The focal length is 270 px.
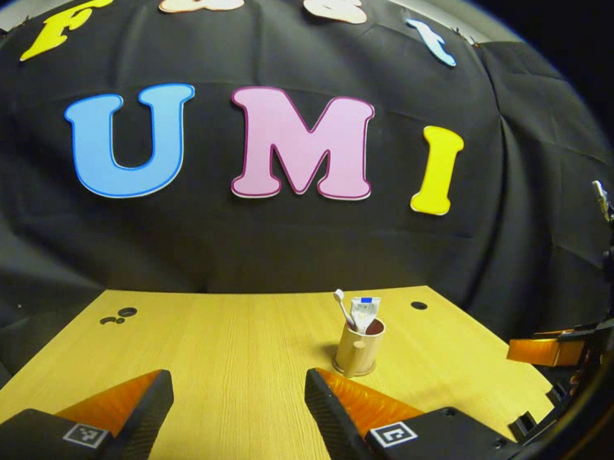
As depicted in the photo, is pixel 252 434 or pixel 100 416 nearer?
pixel 100 416

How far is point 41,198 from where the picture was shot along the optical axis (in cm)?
43.3

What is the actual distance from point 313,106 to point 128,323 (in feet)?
2.454

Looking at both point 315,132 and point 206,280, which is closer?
point 315,132

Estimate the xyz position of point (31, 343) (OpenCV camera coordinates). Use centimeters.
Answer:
(-80.9, 37.7, 38.2)

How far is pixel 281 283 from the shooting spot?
0.717m

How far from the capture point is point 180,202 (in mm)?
573

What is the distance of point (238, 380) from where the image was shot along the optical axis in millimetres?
374

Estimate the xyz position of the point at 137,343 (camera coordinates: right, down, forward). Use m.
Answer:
(-0.343, 0.268, 0.415)

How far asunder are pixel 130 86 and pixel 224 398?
789 millimetres

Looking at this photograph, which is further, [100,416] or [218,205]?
[218,205]

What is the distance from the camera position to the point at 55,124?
392 mm

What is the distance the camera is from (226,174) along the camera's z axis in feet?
1.908

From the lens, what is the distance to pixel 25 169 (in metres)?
0.383

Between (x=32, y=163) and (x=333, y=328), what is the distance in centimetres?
94.7

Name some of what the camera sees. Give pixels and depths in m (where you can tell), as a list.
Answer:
- cup (358, 349): 0.393 m
- desktop (223, 351): 0.450 m
- toothbrush (339, 299)

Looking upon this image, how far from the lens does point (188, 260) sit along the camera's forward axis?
2.080 feet

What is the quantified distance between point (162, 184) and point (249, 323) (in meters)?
0.431
